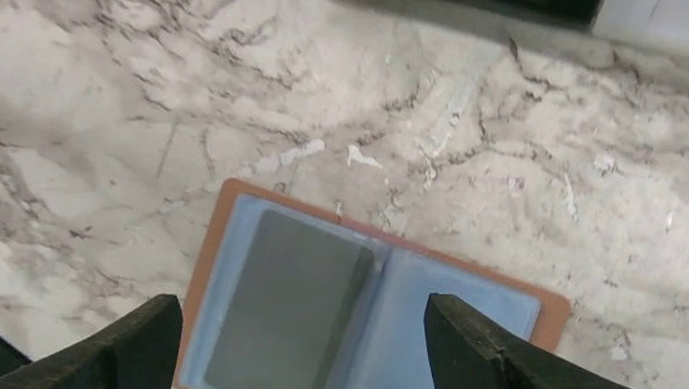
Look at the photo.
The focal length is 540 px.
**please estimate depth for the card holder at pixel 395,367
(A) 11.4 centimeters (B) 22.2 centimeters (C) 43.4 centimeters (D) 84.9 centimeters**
B

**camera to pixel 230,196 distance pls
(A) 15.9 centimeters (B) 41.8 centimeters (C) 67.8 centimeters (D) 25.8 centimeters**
D

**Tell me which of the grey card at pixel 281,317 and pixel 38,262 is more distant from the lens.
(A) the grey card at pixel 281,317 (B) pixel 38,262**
B

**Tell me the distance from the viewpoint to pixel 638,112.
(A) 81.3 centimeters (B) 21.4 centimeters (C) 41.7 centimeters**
B

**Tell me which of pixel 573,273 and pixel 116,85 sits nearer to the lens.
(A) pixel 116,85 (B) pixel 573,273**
B

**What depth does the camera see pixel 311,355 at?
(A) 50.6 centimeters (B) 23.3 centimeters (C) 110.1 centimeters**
B

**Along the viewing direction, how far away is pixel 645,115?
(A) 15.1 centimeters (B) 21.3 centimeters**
B

